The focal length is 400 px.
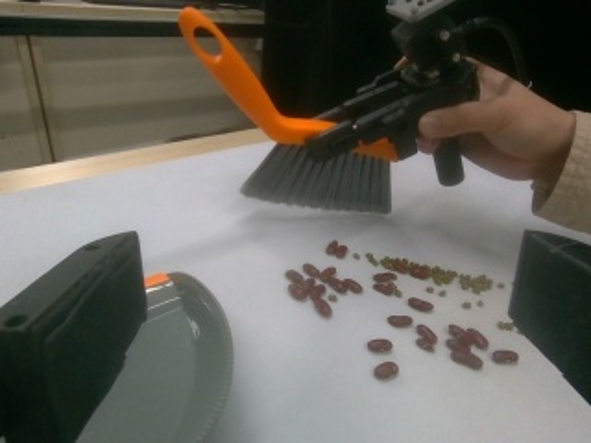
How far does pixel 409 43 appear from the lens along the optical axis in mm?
287

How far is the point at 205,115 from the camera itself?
1.69 meters

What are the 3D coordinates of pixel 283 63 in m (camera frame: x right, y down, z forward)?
(-0.048, -0.619, 1.570)

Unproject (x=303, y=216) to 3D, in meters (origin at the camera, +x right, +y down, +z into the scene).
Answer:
(0.008, -0.004, 0.378)

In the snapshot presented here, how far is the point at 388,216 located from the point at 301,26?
1.26 meters

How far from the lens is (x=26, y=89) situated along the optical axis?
3.964 feet

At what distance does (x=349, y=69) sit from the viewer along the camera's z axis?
4.478ft

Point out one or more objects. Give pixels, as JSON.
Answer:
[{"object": "brush", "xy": [316, 174]}]

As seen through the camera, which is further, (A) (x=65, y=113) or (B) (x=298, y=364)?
(A) (x=65, y=113)

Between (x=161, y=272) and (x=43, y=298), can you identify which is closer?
(x=43, y=298)

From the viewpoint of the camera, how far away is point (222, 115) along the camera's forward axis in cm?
174.1

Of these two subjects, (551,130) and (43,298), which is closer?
(43,298)

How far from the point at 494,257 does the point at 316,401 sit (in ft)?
0.73

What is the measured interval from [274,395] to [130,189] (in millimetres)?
264

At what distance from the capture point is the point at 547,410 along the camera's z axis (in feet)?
0.73

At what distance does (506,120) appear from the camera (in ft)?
0.96

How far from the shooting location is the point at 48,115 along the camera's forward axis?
1281mm

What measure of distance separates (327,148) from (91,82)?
130.2 cm
